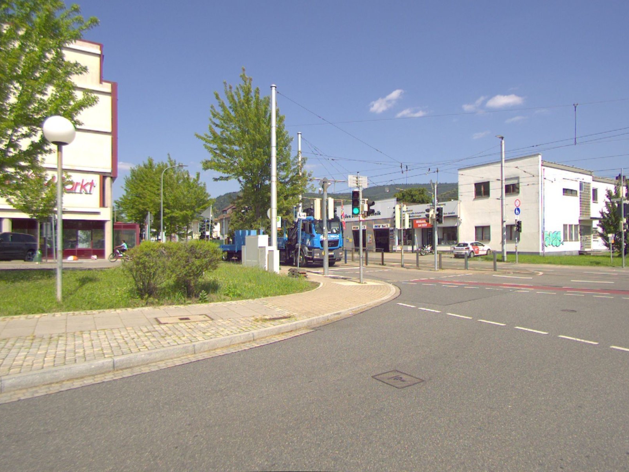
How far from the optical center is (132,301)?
7725 millimetres

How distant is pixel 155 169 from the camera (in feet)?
156

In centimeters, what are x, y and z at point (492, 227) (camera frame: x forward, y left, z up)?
(3888, -1739, 79)

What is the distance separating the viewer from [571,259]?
93.0 ft

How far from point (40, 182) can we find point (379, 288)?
773 inches

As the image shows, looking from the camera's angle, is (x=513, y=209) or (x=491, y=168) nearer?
(x=513, y=209)

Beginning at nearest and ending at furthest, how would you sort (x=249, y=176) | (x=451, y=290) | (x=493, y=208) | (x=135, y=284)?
(x=135, y=284)
(x=451, y=290)
(x=249, y=176)
(x=493, y=208)

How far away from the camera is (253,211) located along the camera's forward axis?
23844mm

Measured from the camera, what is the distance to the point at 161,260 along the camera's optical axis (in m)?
7.99

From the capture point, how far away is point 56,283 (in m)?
8.54

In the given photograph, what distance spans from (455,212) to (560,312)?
35.2 metres

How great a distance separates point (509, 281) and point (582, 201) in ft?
111

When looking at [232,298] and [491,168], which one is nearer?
[232,298]

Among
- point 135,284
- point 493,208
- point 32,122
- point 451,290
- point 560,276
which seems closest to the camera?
point 135,284

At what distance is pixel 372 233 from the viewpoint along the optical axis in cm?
5301

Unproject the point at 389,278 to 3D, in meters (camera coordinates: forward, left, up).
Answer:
(14.86, -2.83, -1.55)

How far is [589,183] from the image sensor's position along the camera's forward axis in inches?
1777

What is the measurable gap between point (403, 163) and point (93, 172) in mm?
26731

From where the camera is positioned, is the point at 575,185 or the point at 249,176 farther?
the point at 575,185

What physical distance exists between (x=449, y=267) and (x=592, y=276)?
5.87 meters

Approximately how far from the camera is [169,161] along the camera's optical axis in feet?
136

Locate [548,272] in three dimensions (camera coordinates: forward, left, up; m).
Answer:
(19.05, -11.13, -1.66)

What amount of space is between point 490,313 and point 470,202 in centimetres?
3527
